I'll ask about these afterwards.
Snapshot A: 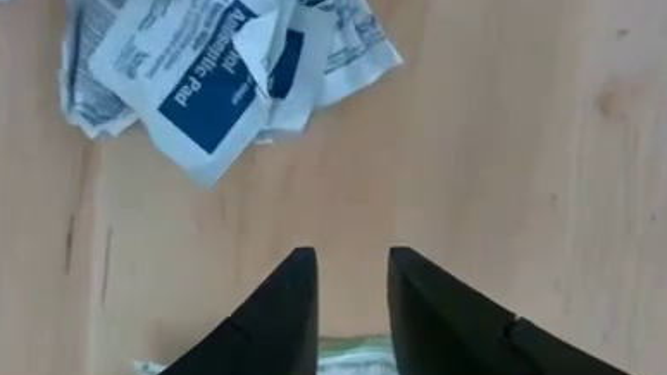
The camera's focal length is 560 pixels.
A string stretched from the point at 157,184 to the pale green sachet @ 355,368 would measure 8.0 cm.
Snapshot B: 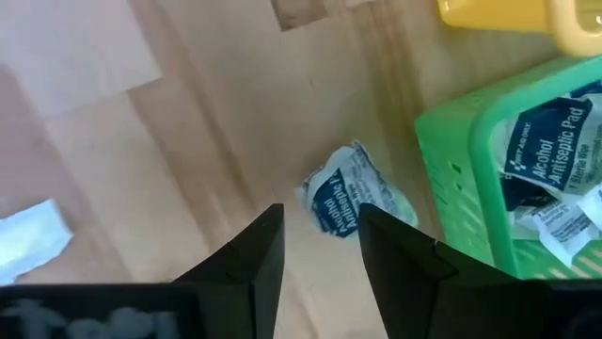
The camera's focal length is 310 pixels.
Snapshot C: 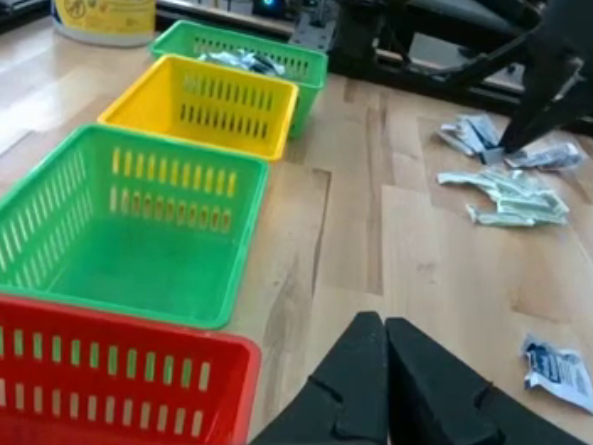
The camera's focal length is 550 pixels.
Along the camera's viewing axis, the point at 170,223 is 39.6 cm out.
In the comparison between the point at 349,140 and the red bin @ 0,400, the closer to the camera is the red bin @ 0,400.
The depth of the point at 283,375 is 31.5 cm.
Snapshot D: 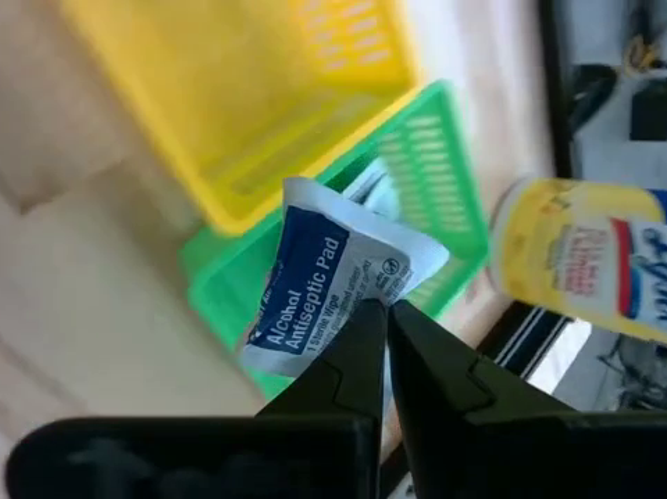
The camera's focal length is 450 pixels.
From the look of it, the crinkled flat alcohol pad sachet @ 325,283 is 11.5 cm from the camera.
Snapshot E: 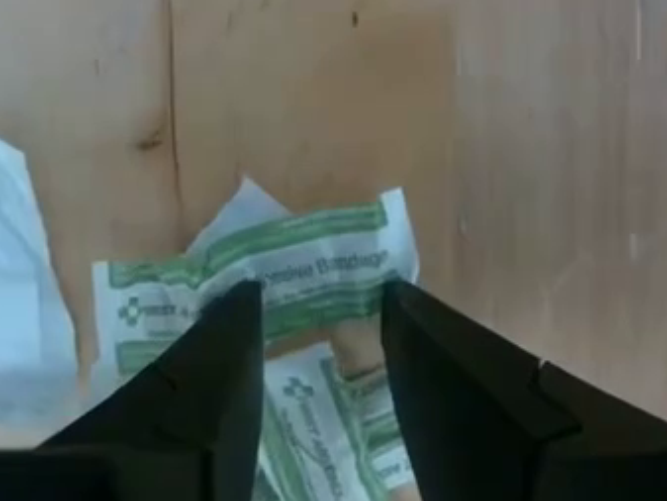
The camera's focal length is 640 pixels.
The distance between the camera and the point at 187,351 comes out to 7.7 cm.
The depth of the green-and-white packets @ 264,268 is 10.6 cm.
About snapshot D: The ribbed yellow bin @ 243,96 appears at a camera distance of 21.0 cm.
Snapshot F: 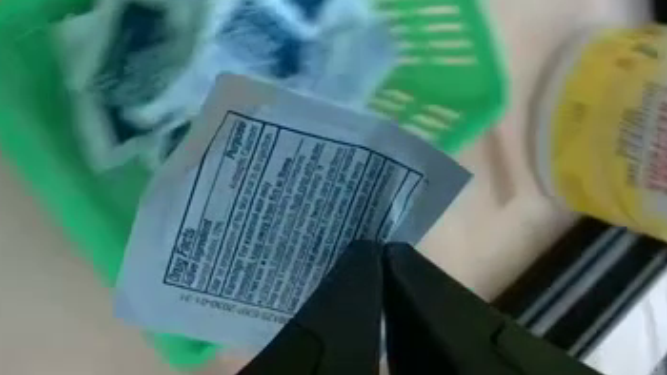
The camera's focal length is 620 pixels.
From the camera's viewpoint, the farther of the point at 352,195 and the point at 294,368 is the point at 352,195.
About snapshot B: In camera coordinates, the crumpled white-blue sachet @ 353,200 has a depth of 11.3 cm.
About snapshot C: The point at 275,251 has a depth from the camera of 41.1 cm.
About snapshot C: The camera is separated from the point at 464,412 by 6.5 cm.
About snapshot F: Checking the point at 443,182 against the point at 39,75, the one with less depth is the point at 443,182.
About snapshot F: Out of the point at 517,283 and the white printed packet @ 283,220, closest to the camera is the white printed packet @ 283,220.
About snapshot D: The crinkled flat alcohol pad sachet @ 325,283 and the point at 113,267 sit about 11.9 cm from each other.
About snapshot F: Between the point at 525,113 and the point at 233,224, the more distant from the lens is the point at 525,113.
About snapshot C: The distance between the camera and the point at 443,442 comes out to 6.3 cm.
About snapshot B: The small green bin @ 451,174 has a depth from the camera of 9.4 cm.
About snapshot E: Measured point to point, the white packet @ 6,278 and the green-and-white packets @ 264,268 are 4.6 cm apart.
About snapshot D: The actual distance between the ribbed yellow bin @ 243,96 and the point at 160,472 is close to 19.6 cm.
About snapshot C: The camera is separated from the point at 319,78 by 59.0 cm.
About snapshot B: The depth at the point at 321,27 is 10.5 cm.
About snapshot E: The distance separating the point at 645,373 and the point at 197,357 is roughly 7.7 cm.
